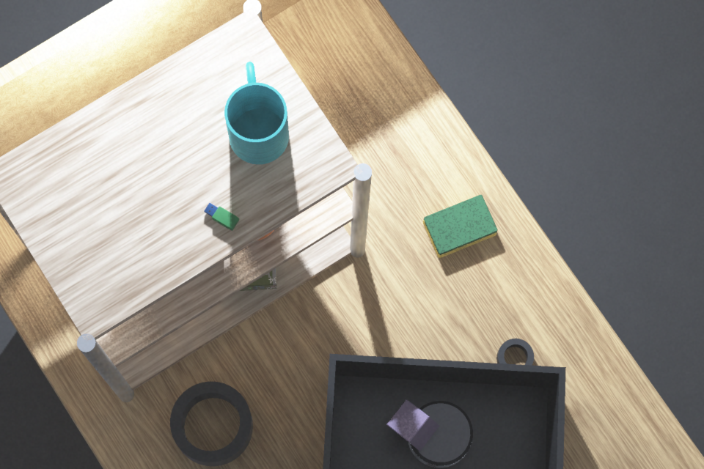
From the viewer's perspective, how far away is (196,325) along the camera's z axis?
2.26 metres

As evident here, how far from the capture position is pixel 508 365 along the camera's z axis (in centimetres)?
214.7

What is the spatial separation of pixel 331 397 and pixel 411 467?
17.4cm

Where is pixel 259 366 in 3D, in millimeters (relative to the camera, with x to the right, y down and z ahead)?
(-123, 177, 2264)

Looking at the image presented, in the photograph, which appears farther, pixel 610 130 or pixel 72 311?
pixel 610 130

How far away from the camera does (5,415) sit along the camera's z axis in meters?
2.99

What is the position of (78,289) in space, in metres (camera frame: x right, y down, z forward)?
(-0.306, 0.061, 1.894)

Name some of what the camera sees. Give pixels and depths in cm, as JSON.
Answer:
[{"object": "USB stick", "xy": [222, 216], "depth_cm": 190.7}]

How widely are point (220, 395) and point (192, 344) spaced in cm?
8.5

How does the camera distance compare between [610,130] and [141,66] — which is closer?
[141,66]

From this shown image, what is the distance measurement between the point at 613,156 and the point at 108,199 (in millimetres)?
1426

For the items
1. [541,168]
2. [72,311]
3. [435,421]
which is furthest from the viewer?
[541,168]

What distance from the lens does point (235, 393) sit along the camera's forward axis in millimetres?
2206

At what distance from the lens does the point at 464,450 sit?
2.20 m

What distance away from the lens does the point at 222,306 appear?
2269 mm

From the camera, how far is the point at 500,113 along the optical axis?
3.14 meters

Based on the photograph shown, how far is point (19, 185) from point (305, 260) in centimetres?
49.0

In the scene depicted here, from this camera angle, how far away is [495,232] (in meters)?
2.29
